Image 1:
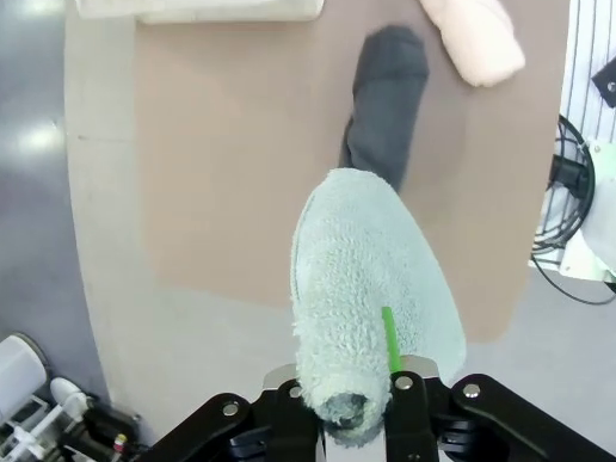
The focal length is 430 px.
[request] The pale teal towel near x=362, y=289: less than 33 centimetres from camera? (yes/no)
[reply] yes
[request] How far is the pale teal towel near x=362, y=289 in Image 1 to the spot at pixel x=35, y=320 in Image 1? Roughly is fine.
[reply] 280 centimetres
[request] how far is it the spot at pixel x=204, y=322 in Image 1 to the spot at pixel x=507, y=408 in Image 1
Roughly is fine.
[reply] 189 centimetres
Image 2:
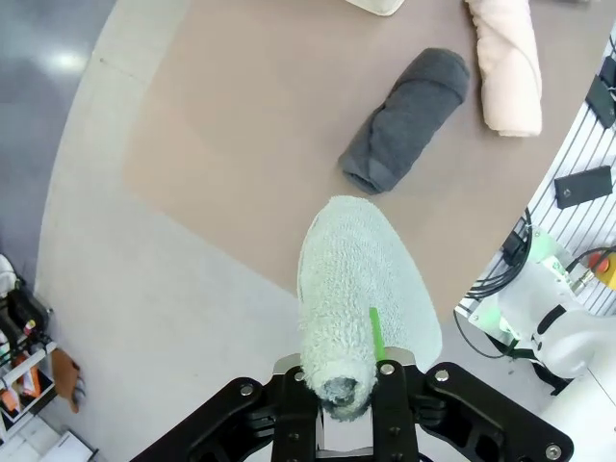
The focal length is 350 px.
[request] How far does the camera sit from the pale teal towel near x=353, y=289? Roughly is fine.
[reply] 14 centimetres
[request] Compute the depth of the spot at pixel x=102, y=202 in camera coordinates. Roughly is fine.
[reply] 157 centimetres
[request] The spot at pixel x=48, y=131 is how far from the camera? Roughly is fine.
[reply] 154 centimetres
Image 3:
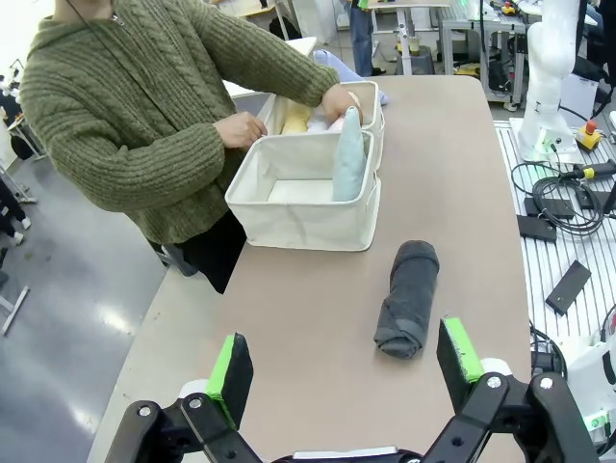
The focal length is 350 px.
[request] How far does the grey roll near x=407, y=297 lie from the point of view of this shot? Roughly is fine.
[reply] 53 centimetres
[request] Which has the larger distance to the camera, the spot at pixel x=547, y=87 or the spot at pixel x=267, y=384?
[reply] the spot at pixel x=547, y=87
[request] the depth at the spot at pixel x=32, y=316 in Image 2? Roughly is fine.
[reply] 178 centimetres
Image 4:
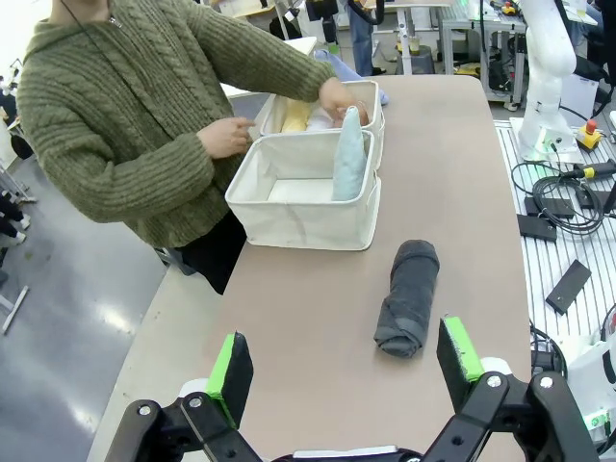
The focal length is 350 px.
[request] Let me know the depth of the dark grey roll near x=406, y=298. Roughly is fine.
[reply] 53 centimetres
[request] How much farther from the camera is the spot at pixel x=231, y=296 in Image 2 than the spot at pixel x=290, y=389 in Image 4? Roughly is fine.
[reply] 103 centimetres
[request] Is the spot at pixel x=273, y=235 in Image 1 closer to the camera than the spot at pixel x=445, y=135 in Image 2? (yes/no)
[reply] no
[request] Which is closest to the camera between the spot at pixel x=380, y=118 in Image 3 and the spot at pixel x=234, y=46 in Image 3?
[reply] the spot at pixel x=234, y=46 in Image 3
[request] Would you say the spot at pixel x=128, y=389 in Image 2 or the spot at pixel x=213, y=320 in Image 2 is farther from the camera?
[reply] the spot at pixel x=128, y=389 in Image 2
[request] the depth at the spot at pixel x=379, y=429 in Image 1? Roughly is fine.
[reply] 10 centimetres
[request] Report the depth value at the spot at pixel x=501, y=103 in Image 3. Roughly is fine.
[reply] 240 centimetres
